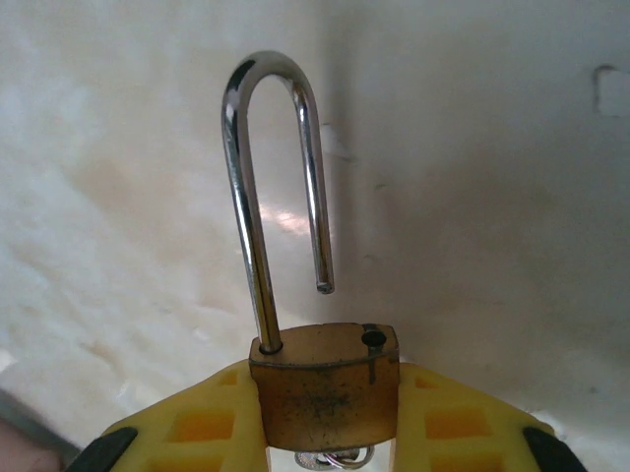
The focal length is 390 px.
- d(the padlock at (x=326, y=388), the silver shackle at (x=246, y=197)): 1.5 inches
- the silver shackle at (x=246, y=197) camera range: 2.6 inches
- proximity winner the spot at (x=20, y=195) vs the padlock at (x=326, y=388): the padlock at (x=326, y=388)
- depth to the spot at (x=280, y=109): 3.4 inches
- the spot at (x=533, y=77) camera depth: 2.6 inches
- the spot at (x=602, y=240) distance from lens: 2.8 inches
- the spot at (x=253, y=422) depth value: 2.6 inches
